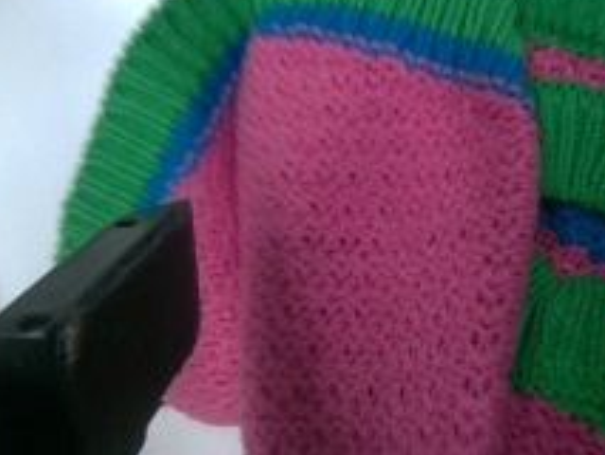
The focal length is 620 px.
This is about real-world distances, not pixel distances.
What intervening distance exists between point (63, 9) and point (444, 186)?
0.12 meters

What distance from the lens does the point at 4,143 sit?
16.5 cm

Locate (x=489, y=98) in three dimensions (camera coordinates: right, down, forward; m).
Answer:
(0.030, -0.021, 0.096)

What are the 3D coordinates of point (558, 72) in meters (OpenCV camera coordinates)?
(0.044, -0.027, 0.100)

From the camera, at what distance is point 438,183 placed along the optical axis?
94 mm

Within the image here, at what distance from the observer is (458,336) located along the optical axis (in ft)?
0.30

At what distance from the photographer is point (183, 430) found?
0.16 meters

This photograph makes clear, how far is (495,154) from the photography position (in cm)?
9.4

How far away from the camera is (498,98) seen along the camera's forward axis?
0.10 metres

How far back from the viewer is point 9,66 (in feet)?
0.54

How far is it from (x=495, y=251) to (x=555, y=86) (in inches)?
1.18

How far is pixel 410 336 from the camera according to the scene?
9.2 centimetres
